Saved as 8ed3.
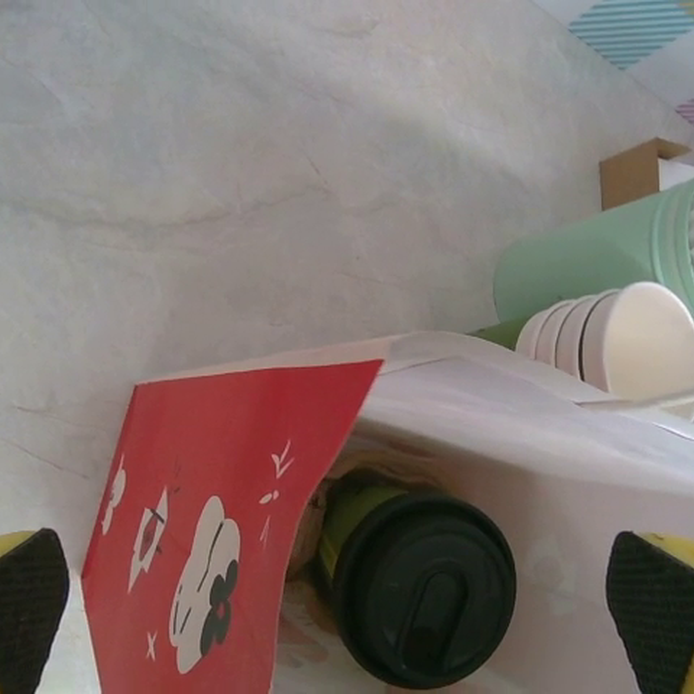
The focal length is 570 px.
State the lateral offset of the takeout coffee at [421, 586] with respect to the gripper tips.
Right: 3.8 cm
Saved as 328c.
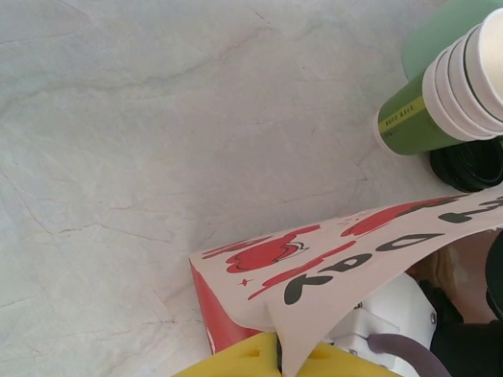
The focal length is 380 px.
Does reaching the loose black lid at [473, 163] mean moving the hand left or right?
Right
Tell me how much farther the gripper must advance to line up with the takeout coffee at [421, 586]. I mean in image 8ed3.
10.9 cm
